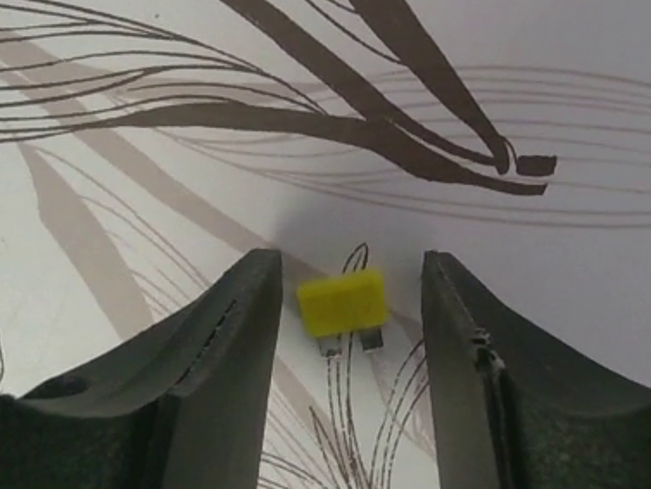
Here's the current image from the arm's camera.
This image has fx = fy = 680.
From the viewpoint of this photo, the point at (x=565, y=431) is 5.1 cm away.
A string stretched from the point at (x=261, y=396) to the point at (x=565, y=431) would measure 7.8 cm.
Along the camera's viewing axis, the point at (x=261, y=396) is 12.3 cm out.
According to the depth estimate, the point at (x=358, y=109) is 14.8 cm from the camera.
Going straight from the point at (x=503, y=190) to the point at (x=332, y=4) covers 5.6 cm.
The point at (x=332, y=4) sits 14.4 cm from the camera.
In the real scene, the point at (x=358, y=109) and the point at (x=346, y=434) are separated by 7.6 cm, point to point.
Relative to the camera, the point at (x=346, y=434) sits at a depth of 16.3 cm.
